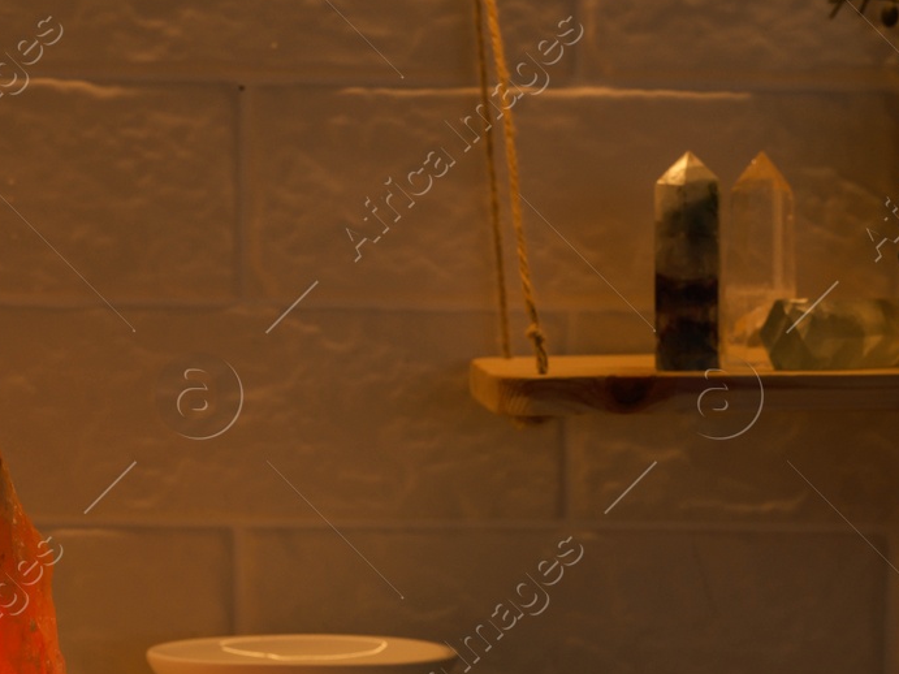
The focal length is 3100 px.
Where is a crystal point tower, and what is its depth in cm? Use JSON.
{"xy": [687, 267], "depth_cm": 104.1}
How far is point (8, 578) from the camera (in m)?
0.89
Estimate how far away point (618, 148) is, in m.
1.11
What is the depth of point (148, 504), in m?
1.11
